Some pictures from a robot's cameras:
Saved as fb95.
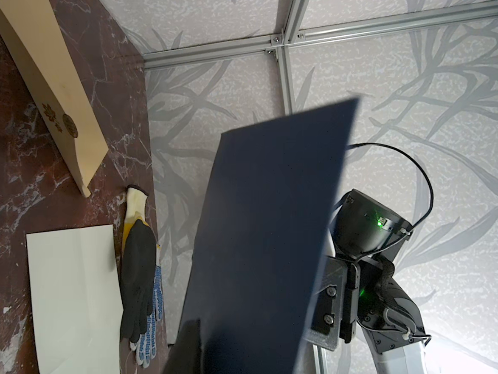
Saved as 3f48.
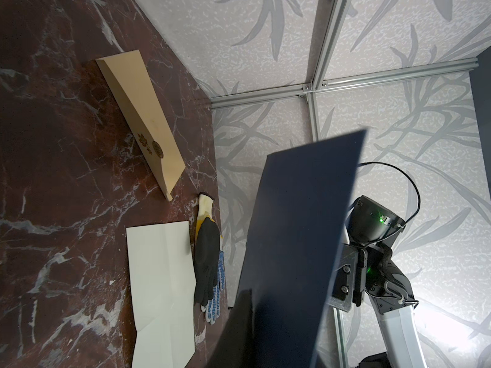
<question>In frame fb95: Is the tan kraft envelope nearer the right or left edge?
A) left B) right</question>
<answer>A)</answer>
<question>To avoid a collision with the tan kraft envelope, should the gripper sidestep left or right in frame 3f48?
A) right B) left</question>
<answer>A)</answer>
